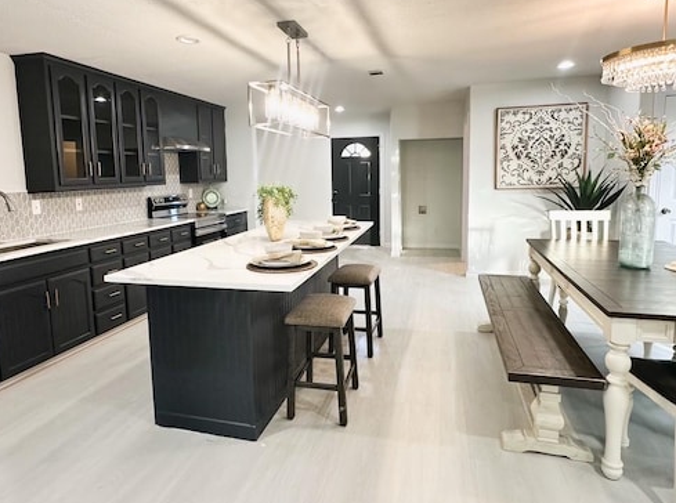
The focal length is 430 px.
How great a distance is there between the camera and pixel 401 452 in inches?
85.8

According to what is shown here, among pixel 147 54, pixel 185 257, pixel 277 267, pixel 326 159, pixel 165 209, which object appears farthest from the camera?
pixel 326 159

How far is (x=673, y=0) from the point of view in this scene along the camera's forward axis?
8.64 ft

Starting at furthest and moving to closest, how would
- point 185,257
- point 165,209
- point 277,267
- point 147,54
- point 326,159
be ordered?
point 326,159, point 165,209, point 147,54, point 185,257, point 277,267

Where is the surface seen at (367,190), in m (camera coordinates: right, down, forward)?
(0.50, -1.09, 7.52)

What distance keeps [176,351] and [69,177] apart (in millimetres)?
2253

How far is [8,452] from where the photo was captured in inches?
85.8

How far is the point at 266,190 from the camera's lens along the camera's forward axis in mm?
2929

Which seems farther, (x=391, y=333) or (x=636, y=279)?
(x=391, y=333)

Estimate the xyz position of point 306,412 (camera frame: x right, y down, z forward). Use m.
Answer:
(-0.19, 0.92, 2.54)

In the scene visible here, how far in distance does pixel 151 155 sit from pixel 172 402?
10.2 ft

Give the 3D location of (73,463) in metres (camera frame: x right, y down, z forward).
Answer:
(-1.27, 1.01, 2.10)

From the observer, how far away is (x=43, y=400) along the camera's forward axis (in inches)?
106

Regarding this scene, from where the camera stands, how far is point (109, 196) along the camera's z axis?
4.39m

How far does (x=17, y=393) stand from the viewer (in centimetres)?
277

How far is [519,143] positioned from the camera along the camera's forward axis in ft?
16.4

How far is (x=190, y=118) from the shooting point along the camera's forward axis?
17.4ft

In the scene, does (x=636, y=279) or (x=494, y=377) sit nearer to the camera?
(x=636, y=279)

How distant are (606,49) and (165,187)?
191 inches

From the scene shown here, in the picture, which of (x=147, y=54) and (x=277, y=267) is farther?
(x=147, y=54)

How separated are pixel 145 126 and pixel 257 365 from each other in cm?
337

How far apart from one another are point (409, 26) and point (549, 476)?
2.75m

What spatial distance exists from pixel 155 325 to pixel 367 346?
1.64 meters
